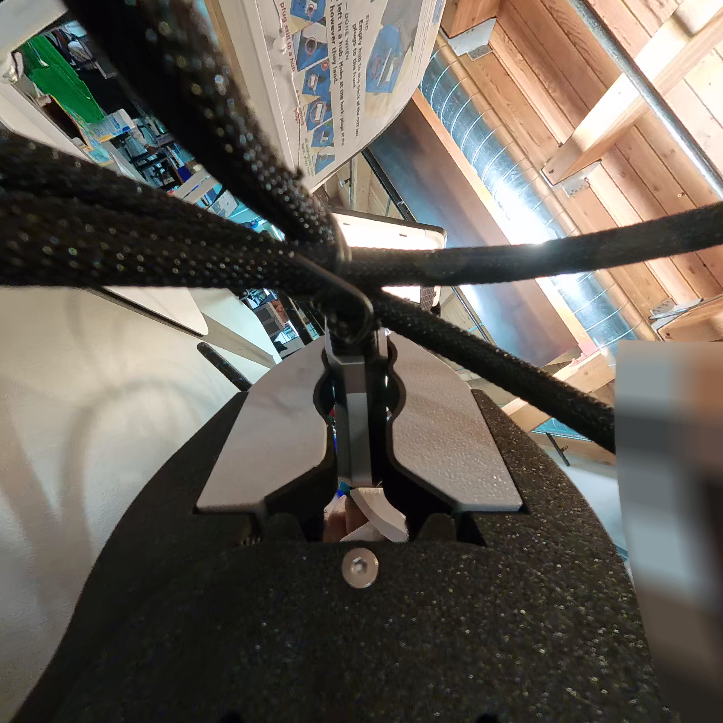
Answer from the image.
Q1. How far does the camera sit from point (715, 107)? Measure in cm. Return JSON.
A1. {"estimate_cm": 146.6}

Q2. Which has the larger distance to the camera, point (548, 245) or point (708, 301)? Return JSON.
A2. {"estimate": "point (708, 301)"}

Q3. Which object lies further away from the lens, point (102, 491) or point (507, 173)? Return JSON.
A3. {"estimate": "point (507, 173)"}

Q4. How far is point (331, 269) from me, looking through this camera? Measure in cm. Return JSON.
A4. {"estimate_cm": 6.9}

